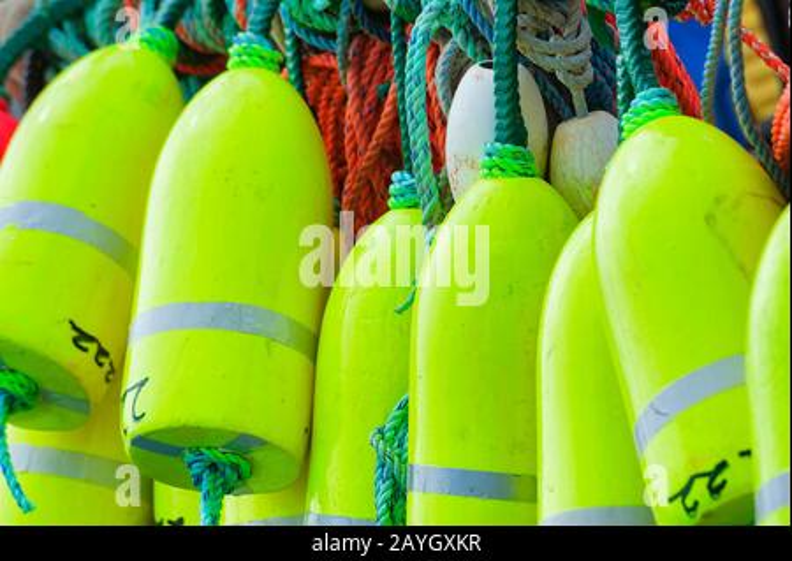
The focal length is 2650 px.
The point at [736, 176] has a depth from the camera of 1.62 m.
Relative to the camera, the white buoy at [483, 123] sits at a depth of 1.90 m.
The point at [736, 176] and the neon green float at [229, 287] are 0.43 m apart.
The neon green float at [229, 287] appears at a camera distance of 1.88 m.
